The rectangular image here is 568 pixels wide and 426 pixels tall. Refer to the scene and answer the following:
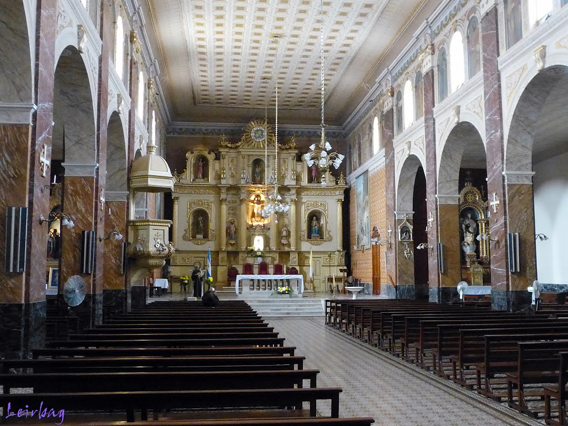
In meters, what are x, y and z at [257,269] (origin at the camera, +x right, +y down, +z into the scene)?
(-1.24, 2.68, 27.05)

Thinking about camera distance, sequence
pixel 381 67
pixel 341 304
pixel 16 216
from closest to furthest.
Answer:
1. pixel 16 216
2. pixel 341 304
3. pixel 381 67

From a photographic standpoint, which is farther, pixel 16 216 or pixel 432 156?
pixel 432 156

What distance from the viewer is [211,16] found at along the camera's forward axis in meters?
18.0

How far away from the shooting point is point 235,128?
29.4 m

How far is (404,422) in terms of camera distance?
5.90 meters

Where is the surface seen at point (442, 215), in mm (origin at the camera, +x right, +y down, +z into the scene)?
(4809, 76, 17406)

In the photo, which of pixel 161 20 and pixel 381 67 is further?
pixel 381 67

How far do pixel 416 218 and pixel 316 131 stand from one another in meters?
9.22

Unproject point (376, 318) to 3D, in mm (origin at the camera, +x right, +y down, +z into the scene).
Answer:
(2079, 2367, 12906)

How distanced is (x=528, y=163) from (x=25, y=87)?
10.8 meters

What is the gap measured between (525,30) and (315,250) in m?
17.3

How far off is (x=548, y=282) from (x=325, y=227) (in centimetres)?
1056

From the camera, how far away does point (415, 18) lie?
17.9 meters

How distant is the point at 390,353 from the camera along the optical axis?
11.0 m

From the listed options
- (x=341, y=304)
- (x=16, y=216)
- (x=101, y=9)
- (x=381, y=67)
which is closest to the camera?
(x=16, y=216)

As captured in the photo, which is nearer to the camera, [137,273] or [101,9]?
[101,9]

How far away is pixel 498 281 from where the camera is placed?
13.6 metres

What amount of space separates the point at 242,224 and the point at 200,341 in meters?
21.3

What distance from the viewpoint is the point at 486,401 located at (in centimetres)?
685

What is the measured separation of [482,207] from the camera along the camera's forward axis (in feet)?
80.2

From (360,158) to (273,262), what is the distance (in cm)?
650

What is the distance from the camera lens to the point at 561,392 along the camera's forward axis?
5492 millimetres
